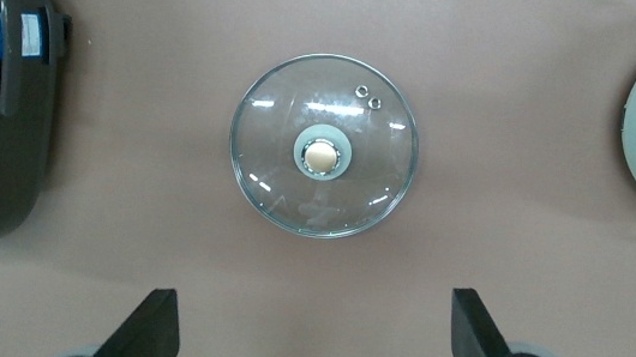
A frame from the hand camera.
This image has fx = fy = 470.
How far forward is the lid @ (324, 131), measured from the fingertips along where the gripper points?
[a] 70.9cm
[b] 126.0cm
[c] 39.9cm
[c]
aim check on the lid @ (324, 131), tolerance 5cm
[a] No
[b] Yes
[b]
